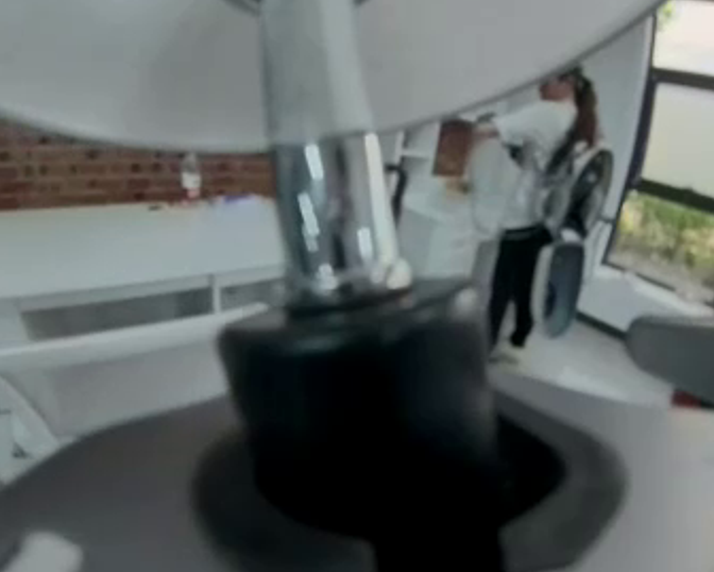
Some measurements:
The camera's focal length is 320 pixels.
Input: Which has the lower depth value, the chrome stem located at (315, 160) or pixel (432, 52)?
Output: The chrome stem located at (315, 160)
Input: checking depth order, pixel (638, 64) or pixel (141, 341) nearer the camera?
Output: Pixel (141, 341)
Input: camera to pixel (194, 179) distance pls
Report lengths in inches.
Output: 41.7 inches
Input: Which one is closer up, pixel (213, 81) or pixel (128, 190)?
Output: Pixel (213, 81)
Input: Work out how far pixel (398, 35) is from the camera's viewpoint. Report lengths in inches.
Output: 4.4 inches
